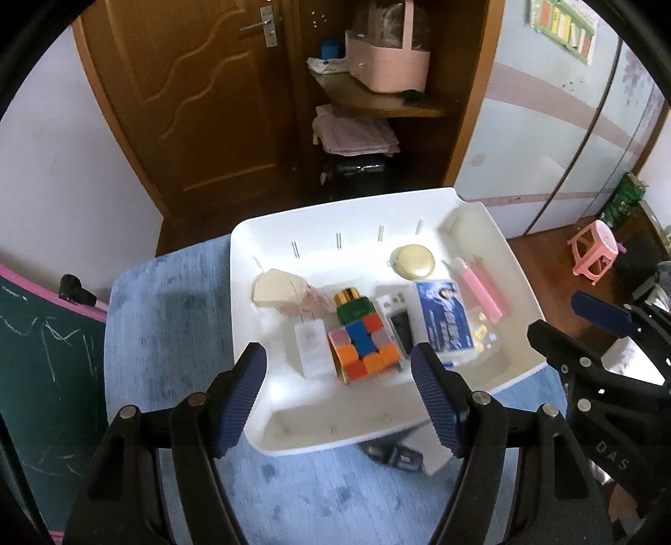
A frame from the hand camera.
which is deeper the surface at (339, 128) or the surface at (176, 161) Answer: the surface at (176, 161)
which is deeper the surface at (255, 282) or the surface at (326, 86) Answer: the surface at (326, 86)
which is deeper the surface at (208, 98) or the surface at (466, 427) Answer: the surface at (208, 98)
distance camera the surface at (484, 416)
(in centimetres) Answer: 6.1 cm
